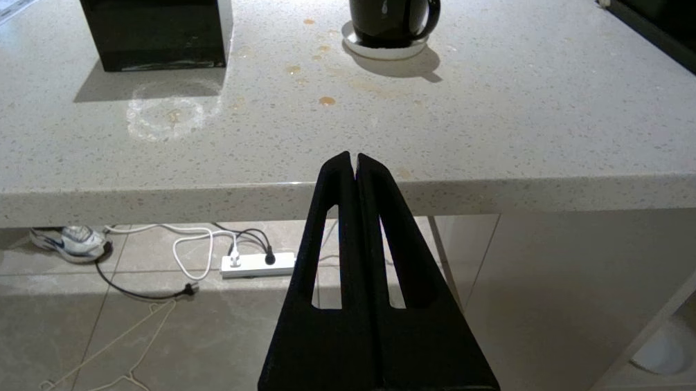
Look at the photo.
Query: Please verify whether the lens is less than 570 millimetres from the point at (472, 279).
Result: No.
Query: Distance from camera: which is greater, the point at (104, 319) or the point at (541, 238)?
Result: point at (104, 319)
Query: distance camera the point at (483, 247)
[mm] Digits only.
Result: 1019
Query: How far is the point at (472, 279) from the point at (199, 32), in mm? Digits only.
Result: 863
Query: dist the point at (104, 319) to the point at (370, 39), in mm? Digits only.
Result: 1128
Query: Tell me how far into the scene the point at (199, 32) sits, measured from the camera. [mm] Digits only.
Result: 457
